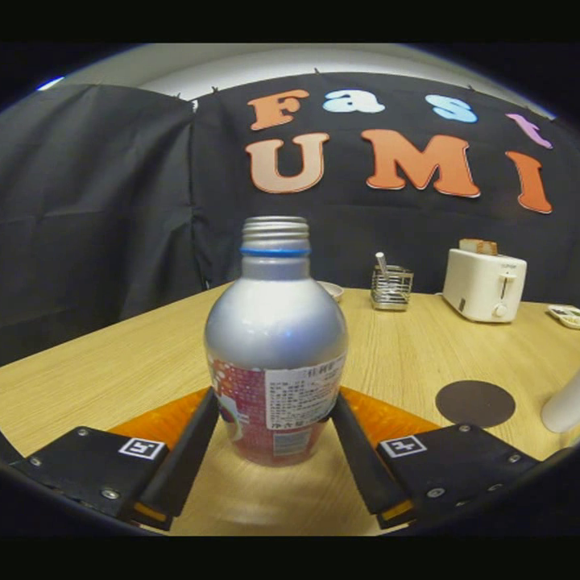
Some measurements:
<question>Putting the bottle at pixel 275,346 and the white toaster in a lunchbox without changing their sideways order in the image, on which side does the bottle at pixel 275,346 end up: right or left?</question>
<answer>Left</answer>
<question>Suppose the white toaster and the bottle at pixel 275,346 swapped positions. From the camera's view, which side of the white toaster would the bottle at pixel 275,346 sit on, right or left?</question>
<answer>Right</answer>
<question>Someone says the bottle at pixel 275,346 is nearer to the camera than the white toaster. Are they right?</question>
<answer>Yes</answer>
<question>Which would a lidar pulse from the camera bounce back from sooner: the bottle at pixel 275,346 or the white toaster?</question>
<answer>The bottle</answer>
